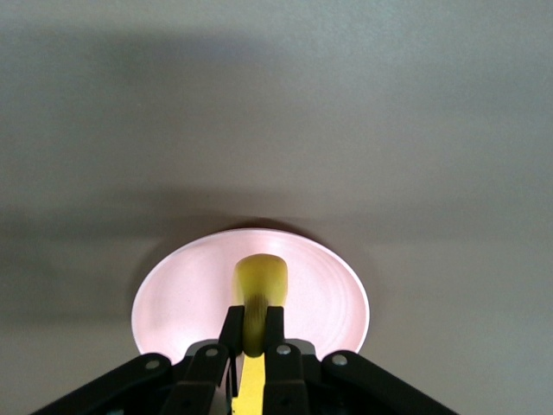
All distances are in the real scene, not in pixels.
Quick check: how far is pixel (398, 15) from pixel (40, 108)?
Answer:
0.236 metres
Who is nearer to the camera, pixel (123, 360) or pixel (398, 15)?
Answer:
Pixel (398, 15)
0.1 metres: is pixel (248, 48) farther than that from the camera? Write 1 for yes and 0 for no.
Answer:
1
